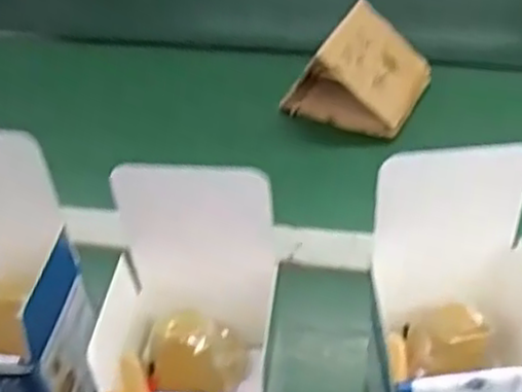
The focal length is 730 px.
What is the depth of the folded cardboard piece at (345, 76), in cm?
68.2
